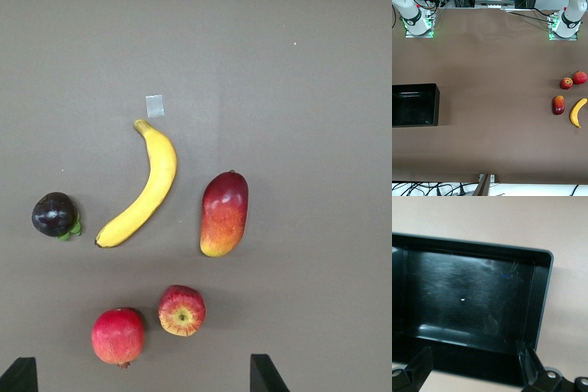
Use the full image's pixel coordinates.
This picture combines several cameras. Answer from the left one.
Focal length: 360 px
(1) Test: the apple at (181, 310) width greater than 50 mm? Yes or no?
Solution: yes
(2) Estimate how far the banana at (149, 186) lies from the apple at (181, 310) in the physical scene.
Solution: My estimate is 176 mm.
